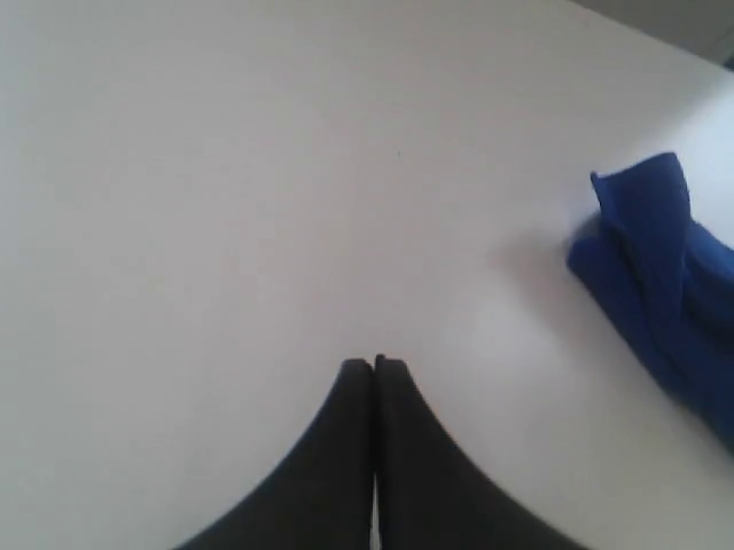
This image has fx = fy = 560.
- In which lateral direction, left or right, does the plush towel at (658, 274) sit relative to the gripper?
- right
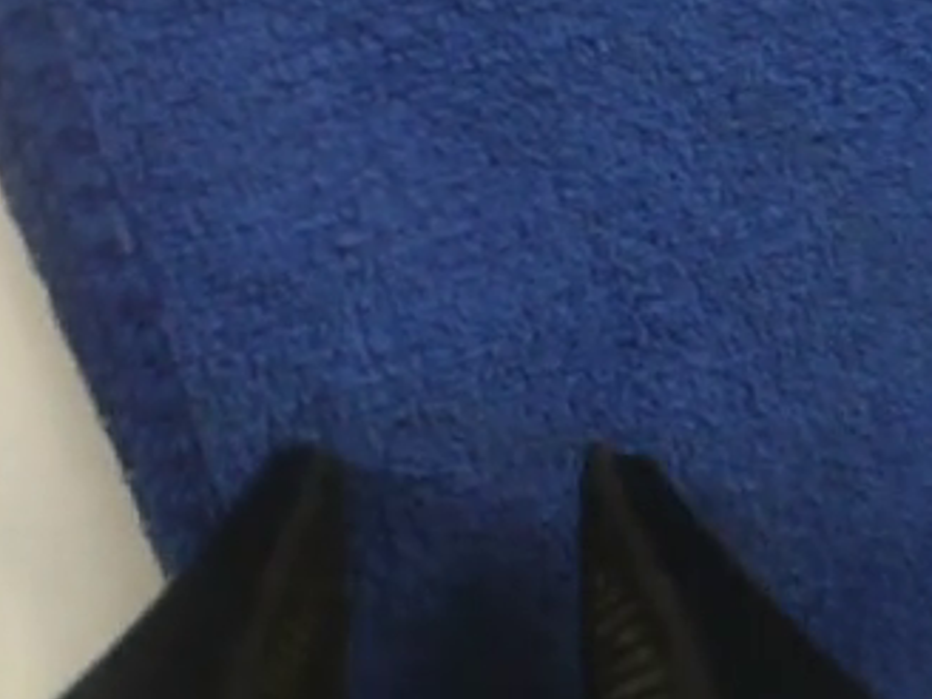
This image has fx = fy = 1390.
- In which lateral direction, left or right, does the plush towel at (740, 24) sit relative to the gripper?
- right
